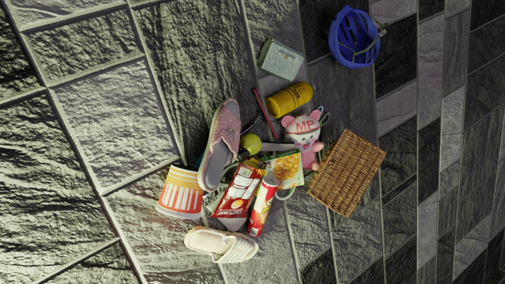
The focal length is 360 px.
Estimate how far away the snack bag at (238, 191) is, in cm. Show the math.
Edge pixels: (258, 160), (227, 218)
True span parallel to the image plane ≈ 19.7 cm
Span in pixels = √((258 - 227)² + (218 - 160)²) = 66 px
Distance = focal length · true span / span in pixels = 360 · 19.7 / 66 = 107.5 cm
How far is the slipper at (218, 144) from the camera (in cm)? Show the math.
Edge pixels: (234, 99), (209, 191)
True span parallel to the image plane ≈ 26.2 cm
Span in pixels = √((234 - 209)² + (191 - 99)²) = 95 px
Distance = focal length · true span / span in pixels = 360 · 26.2 / 95 = 99.3 cm
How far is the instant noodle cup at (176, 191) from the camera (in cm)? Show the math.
Edge pixels: (179, 164), (179, 218)
True span parallel to the image plane ≈ 14.4 cm
Span in pixels = 218 - 164 = 54 px
Distance = focal length · true span / span in pixels = 360 · 14.4 / 54 = 96.0 cm
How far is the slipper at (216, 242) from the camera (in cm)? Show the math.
Edge pixels: (183, 240), (256, 252)
True span parallel to the image plane ≈ 23.2 cm
Span in pixels = √((256 - 183)² + (252 - 240)²) = 74 px
Distance = focal length · true span / span in pixels = 360 · 23.2 / 74 = 112.9 cm
